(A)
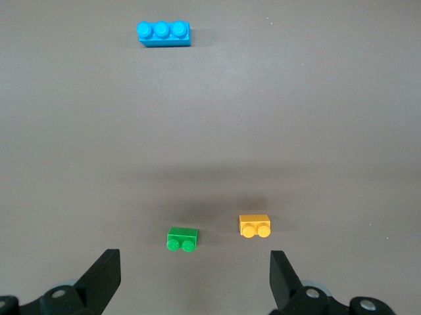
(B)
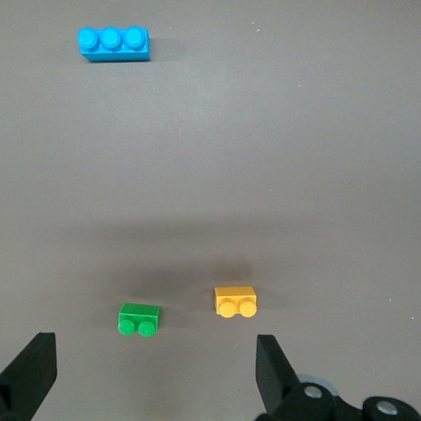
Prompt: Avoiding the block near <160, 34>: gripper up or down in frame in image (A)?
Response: Down.

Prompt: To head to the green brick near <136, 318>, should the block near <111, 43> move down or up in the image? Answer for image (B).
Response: Down.

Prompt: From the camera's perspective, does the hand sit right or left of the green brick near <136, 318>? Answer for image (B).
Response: Right.

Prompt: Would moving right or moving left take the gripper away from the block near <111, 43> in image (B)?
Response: Right.

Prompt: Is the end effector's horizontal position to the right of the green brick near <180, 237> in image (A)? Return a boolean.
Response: True

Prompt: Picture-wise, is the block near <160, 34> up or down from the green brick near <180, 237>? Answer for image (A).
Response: Up.

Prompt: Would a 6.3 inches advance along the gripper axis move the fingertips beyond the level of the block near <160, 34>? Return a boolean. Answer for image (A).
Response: False

